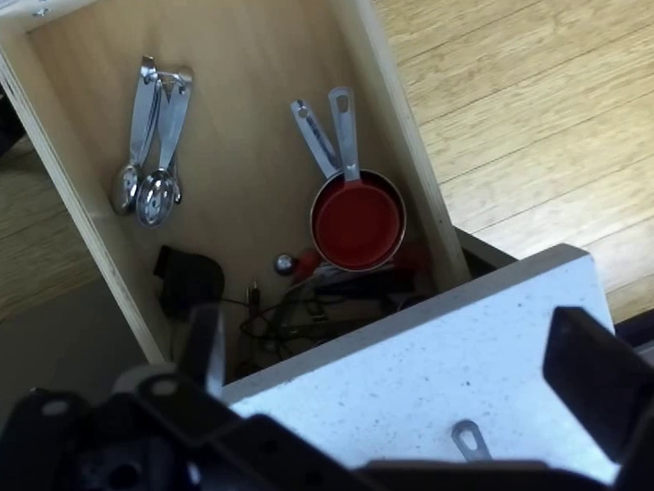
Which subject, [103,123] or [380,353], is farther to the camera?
[103,123]

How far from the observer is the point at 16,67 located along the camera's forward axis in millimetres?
430

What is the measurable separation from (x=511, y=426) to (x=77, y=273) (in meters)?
1.159

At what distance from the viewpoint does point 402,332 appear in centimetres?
43.6

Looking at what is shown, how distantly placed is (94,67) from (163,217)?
142 millimetres

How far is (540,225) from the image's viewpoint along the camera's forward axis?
1.611 m

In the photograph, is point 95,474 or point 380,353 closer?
point 95,474

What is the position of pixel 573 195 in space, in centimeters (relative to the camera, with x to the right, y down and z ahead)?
(62.5, -12.7, 161.0)

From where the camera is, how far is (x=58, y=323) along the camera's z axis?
94.6cm

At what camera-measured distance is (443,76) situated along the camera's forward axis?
146.7cm

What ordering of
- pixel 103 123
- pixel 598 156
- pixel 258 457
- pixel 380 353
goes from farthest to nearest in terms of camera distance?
pixel 598 156
pixel 103 123
pixel 380 353
pixel 258 457

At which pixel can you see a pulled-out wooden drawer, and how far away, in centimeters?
[234,117], 54.5 centimeters

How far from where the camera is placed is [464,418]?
45.1cm

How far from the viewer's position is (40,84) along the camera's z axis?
47.4cm

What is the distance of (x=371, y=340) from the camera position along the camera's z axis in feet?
1.456

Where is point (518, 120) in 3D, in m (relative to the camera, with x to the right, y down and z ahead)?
(0.461, -0.304, 1.530)

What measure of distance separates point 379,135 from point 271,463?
0.478 metres

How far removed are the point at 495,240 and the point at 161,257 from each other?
1.194 metres
